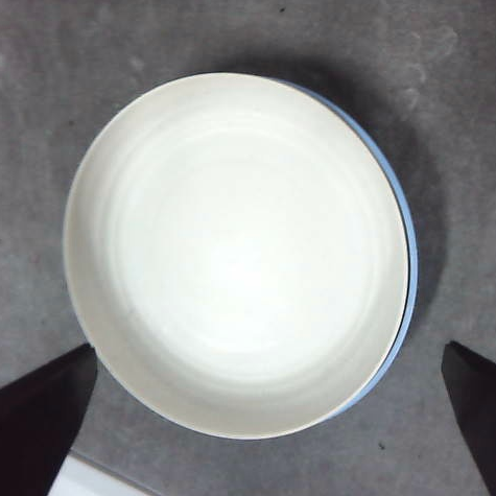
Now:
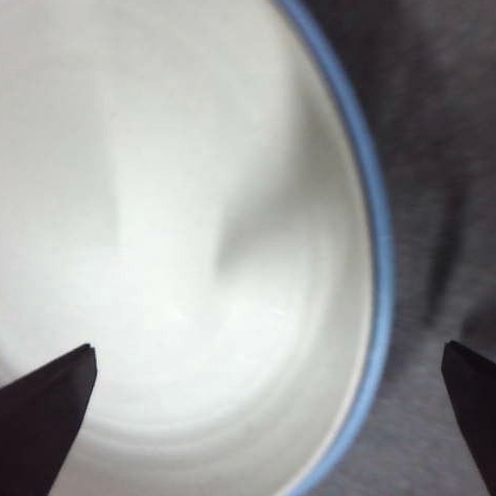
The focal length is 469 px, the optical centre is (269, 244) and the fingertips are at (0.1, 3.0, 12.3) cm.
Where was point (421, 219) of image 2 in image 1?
[429, 245]
